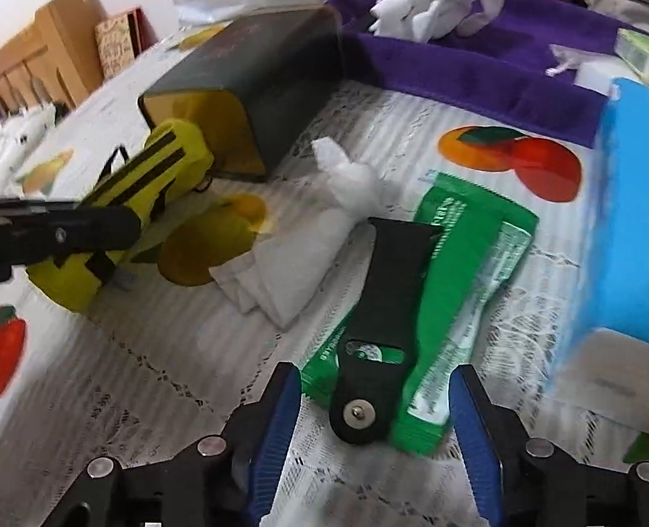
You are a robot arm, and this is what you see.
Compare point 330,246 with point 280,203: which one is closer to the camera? point 330,246
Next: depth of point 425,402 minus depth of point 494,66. -2.6 inches
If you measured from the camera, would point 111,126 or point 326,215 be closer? point 326,215
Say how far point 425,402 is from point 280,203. 4.9 inches
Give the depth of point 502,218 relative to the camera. 6.3 inches
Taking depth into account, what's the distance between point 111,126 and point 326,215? 10.6 inches
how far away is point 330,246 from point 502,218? 3.1 inches
